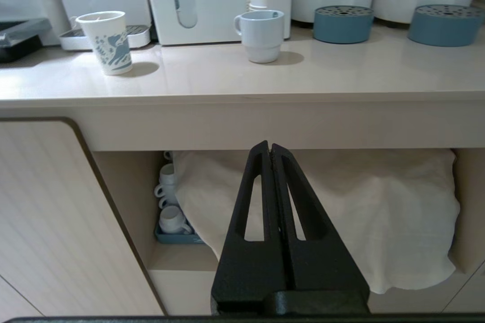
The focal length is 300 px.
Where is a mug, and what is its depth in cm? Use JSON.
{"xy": [262, 35], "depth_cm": 49.9}
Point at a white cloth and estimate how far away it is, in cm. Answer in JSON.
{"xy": [361, 207], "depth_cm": 70.5}
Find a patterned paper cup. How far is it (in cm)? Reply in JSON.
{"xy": [107, 41], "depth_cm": 47.9}
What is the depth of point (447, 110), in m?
0.444
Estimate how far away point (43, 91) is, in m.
0.478
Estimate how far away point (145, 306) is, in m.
0.859
